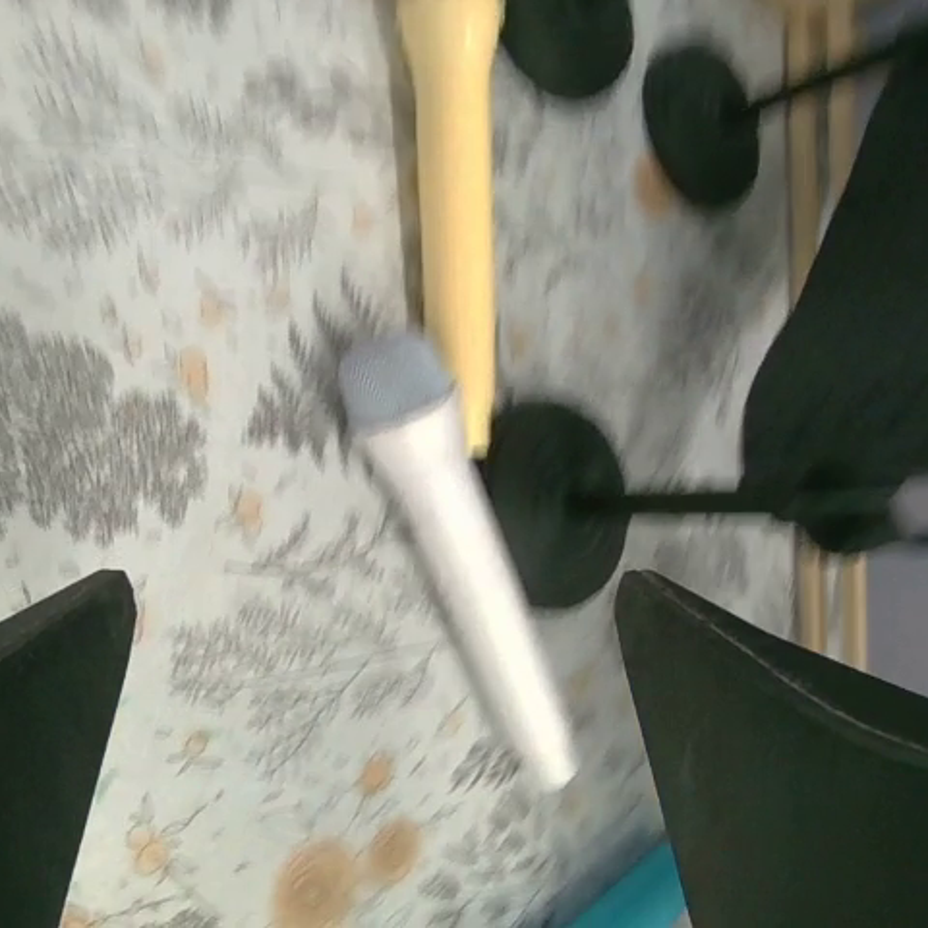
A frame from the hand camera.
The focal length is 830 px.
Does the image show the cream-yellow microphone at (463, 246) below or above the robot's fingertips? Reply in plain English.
The cream-yellow microphone at (463, 246) appears above the robot's fingertips in the image.
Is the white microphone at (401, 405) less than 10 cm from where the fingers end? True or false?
false
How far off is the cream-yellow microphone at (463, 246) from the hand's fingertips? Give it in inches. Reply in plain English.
Right now, the cream-yellow microphone at (463, 246) is 10.1 in from the gripper tips.
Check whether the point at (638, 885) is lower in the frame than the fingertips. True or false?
True.
